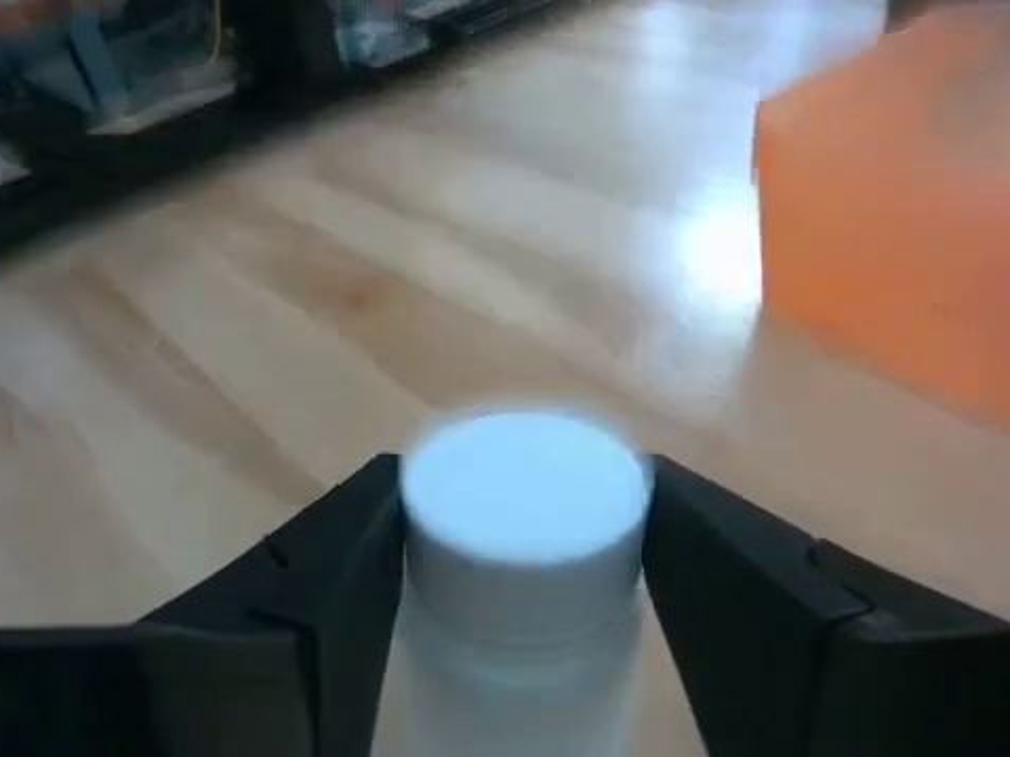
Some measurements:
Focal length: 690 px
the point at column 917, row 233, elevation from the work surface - 3.2 centimetres
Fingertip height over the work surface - 4.9 centimetres
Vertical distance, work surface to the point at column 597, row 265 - 0.0 centimetres
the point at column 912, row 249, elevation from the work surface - 2.7 centimetres
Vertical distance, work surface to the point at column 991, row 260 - 3.2 centimetres
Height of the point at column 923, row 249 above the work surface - 2.8 centimetres
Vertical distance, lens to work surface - 13.8 centimetres
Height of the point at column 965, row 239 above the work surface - 3.5 centimetres
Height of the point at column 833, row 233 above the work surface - 2.3 centimetres
